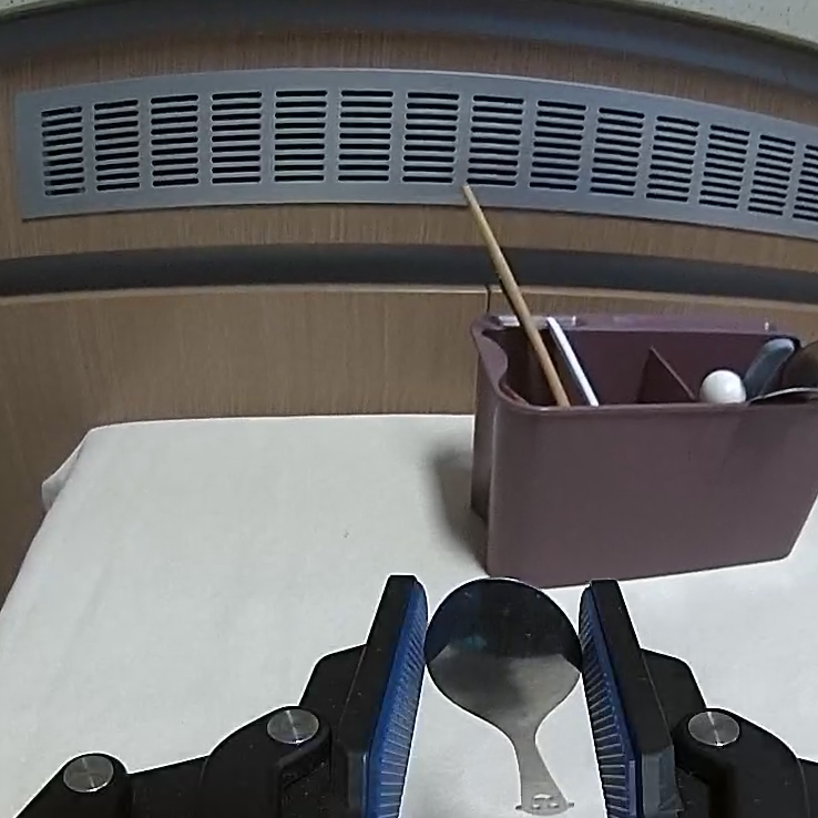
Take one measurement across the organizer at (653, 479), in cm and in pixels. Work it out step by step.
Physical size ≈ 13.7 cm
Opposite edges: (665, 314), (665, 575)
Size in pixels = 575 − 314 = 261 px
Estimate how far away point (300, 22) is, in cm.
32.2
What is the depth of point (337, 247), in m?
0.40
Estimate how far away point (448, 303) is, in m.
0.42
